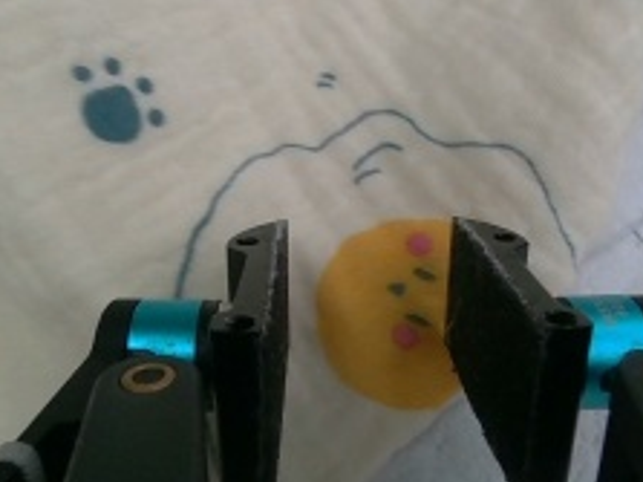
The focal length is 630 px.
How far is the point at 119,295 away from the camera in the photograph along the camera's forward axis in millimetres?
106

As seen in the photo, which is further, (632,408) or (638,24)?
(638,24)

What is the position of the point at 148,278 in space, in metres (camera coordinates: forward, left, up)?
(0.108, 0.030, -0.007)

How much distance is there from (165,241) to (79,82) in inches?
1.80

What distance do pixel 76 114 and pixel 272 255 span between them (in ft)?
0.213

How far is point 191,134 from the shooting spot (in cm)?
12.4

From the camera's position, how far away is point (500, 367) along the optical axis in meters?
0.076

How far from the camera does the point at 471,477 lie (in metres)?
0.103

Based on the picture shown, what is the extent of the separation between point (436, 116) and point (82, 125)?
7.1cm

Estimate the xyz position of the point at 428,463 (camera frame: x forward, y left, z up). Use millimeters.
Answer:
(104, -18, -37)

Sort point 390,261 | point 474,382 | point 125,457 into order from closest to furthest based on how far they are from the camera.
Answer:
point 125,457 → point 474,382 → point 390,261

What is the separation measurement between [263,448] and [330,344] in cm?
3.1

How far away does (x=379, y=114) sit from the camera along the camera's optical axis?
4.91 inches

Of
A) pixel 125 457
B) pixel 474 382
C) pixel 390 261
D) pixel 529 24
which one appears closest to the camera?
pixel 125 457

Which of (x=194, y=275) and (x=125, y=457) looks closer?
(x=125, y=457)

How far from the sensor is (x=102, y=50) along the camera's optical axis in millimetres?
136

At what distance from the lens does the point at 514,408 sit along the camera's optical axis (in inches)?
2.81

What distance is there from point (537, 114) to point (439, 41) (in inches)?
1.11

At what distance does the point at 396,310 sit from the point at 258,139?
0.148 feet

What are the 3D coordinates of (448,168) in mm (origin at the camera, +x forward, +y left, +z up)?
(115, -23, 13)

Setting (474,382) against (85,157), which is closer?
(474,382)

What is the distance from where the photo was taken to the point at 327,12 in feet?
0.467

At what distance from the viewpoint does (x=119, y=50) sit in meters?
0.136
